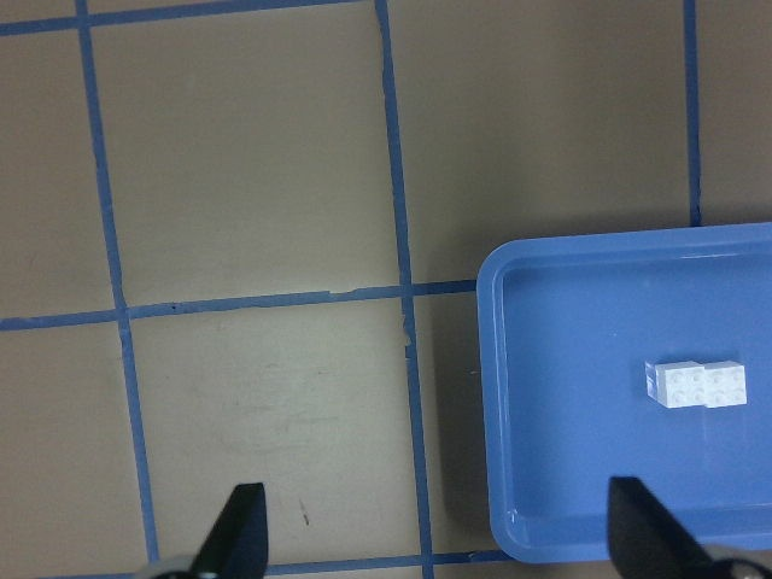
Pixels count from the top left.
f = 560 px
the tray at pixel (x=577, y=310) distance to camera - 466 mm
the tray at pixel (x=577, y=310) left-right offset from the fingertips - 142 mm right
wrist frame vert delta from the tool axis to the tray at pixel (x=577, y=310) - 7 mm up
